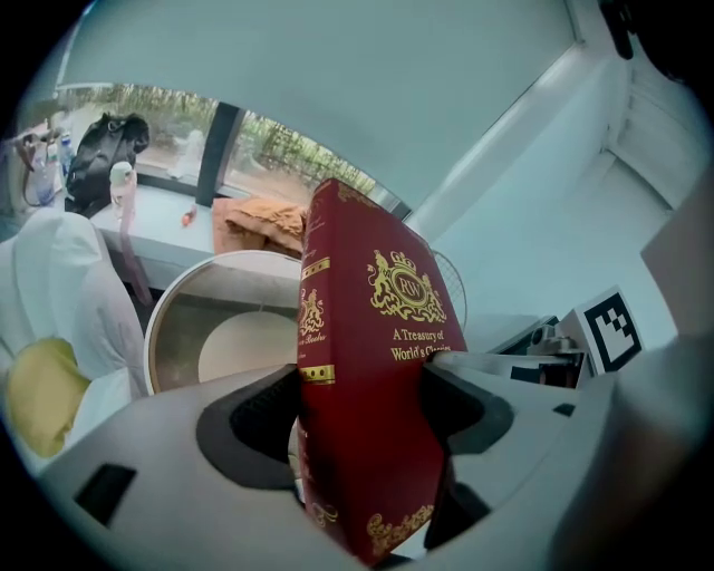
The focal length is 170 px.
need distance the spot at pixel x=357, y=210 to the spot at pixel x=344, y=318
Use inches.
2.9
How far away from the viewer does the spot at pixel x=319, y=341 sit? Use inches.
2.7
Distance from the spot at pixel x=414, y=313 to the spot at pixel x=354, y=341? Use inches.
1.9
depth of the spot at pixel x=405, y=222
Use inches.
35.0
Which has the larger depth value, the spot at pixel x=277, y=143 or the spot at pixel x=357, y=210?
spot at pixel x=277, y=143
